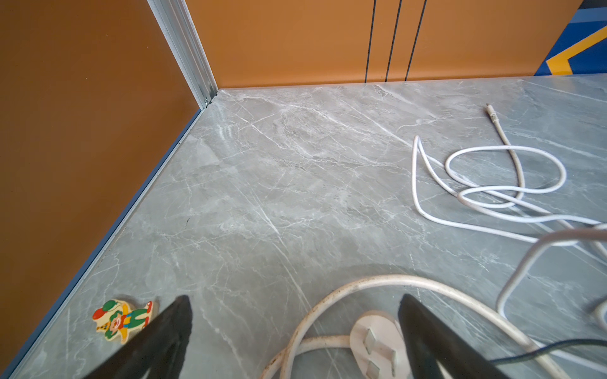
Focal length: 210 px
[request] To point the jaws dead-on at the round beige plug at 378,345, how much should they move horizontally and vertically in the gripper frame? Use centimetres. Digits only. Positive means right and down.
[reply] +5.2, +5.4
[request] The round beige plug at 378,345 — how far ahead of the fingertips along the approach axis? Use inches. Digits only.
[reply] 0.6
